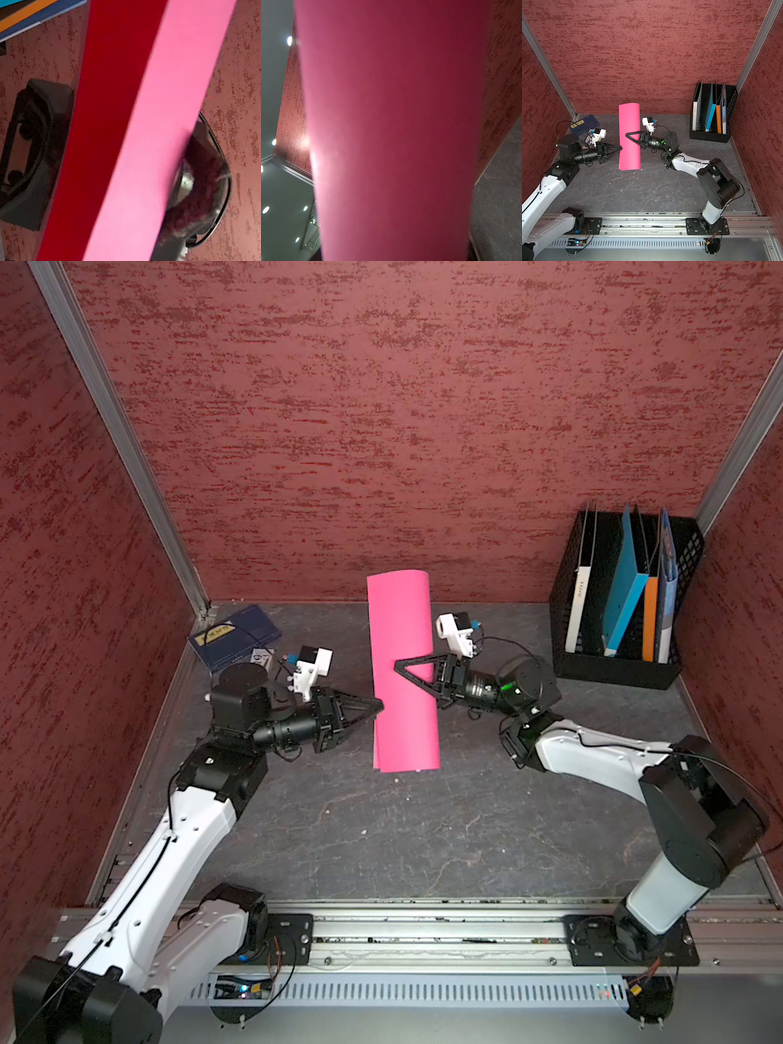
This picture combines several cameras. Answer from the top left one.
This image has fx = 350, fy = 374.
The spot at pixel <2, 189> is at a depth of 16.3 cm.
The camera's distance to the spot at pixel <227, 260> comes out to 80.2 cm.
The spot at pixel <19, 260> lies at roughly 79.6 cm from the camera.
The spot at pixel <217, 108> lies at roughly 79.9 cm from the camera.
